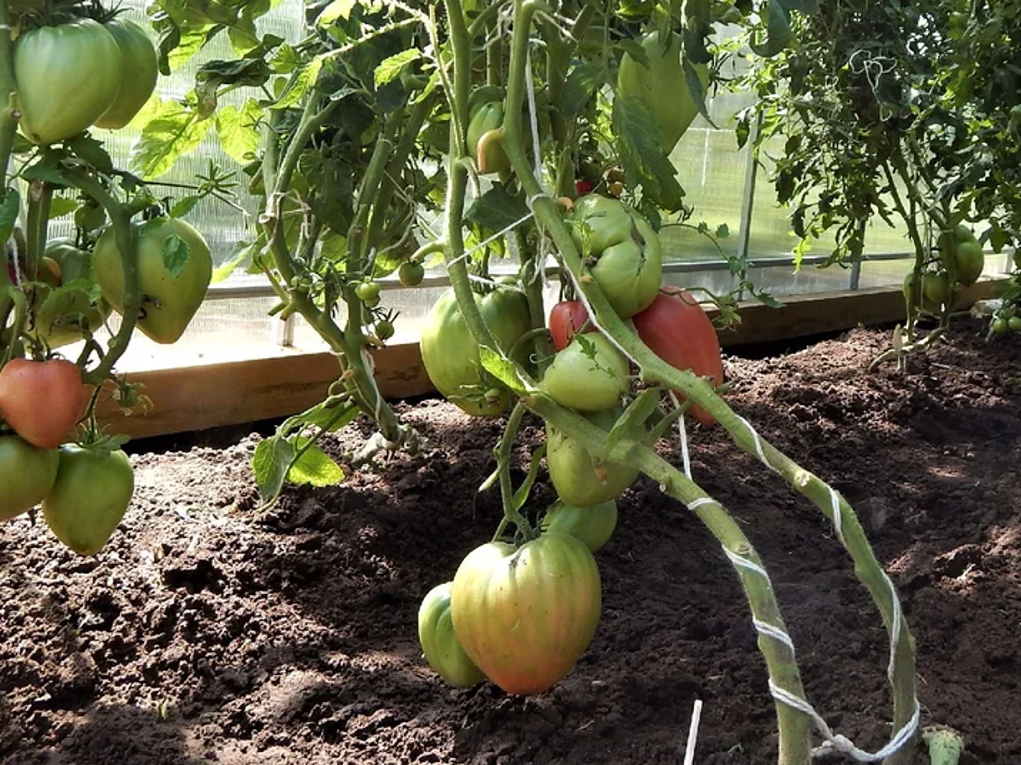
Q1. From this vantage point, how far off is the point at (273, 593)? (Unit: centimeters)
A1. about 137.8 centimeters

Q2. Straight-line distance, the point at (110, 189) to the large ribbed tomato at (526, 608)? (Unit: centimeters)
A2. about 40.0 centimeters

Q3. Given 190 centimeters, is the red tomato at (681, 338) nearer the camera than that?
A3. yes

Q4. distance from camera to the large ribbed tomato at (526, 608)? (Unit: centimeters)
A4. about 99.3 centimeters

